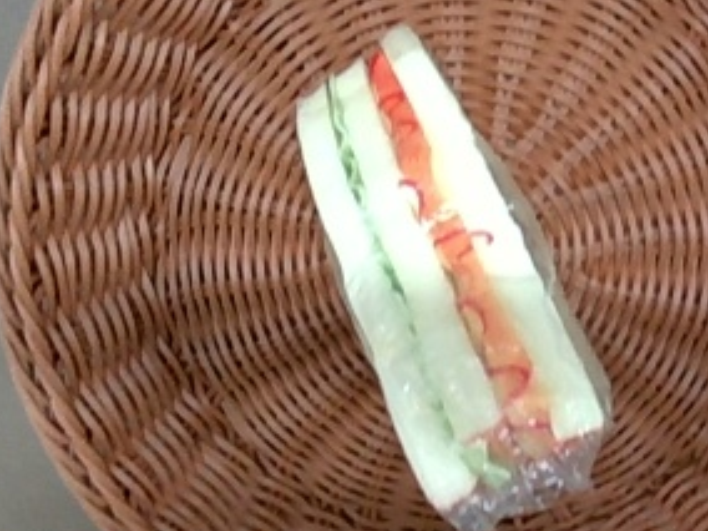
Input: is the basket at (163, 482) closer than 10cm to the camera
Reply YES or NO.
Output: NO
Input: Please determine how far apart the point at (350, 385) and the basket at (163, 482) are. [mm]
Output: About 71mm
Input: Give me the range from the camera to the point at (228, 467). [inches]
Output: About 13.8in
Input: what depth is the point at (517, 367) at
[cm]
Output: About 23.1cm
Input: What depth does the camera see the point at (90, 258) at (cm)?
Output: About 33.2cm
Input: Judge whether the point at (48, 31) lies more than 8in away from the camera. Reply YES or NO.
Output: YES
